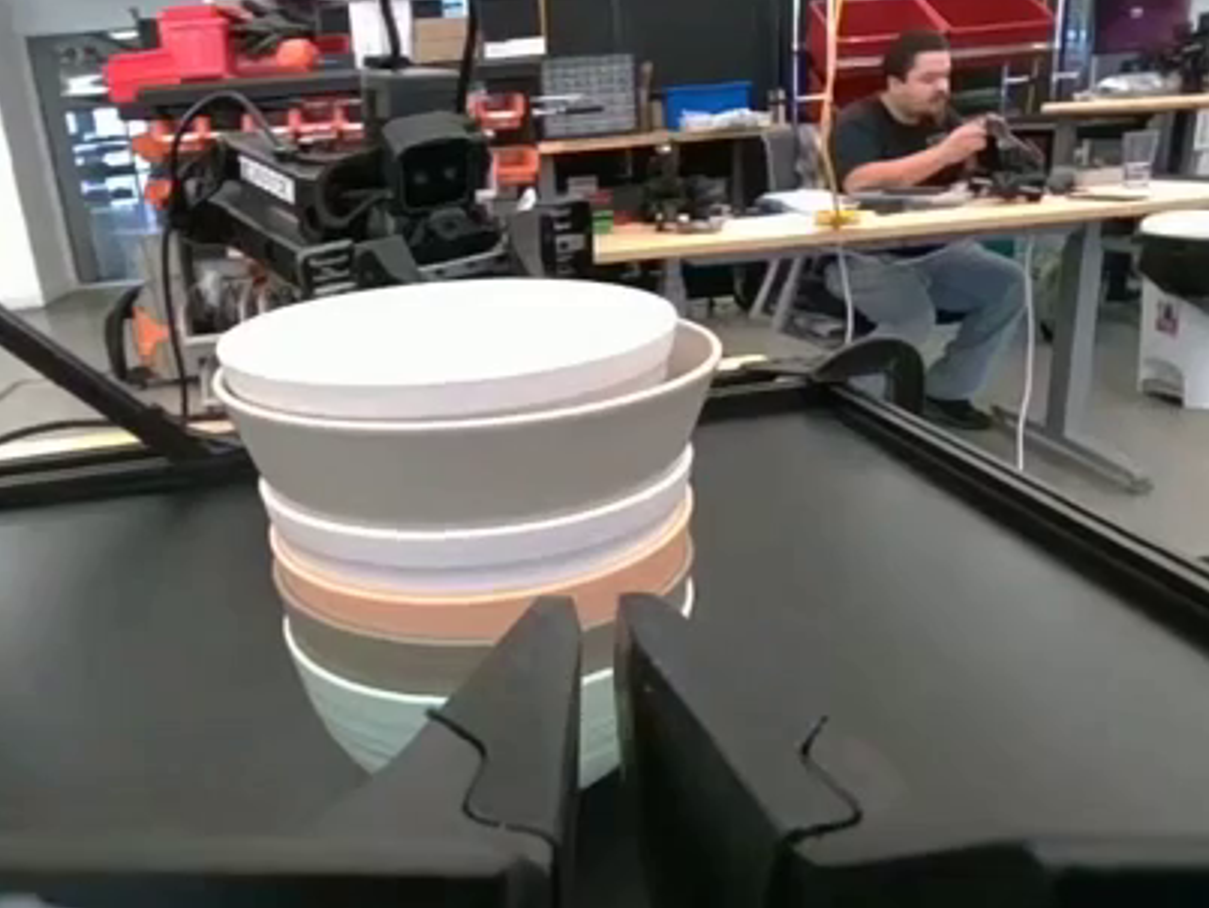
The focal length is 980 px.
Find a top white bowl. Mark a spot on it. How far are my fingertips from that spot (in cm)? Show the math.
Where the fingertips would meet: at (591, 635), depth ≈ 10.9 cm
Top white bowl: at (476, 347), depth ≈ 29.8 cm
Ahead = object depth - fingertip depth = 29.8 - 10.9 = 18.9 cm
Right of the fingertips ≈ -1.7 cm
Down from the fingertips ≈ -5.6 cm
Straight-line distance = √(ahead² + right² + down²) = √(18.9² + (-1.7)² + (-5.6)²) = 19.8 cm
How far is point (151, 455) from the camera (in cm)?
74.7
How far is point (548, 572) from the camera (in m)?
0.285
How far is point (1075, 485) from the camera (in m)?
2.674
